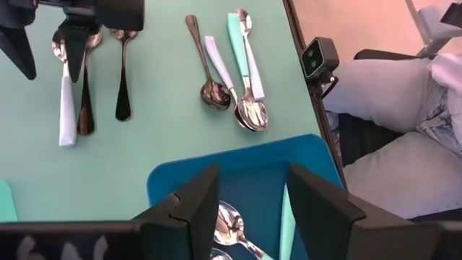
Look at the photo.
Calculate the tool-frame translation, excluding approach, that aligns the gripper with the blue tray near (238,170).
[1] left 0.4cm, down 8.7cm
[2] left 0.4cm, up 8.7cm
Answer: [1]
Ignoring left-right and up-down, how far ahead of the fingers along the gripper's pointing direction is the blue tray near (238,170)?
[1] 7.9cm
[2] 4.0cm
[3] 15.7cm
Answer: [3]
